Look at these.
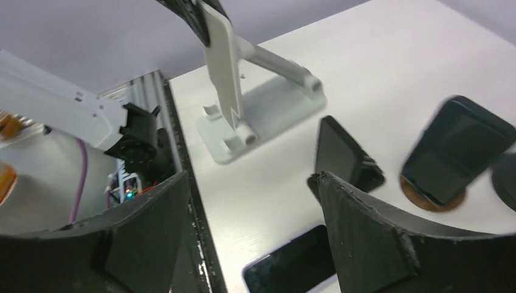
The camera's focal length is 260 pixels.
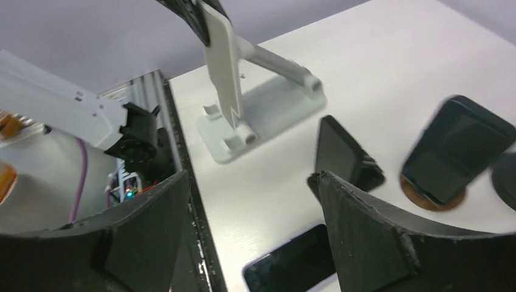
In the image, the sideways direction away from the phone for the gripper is left.
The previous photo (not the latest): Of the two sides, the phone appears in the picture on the right.
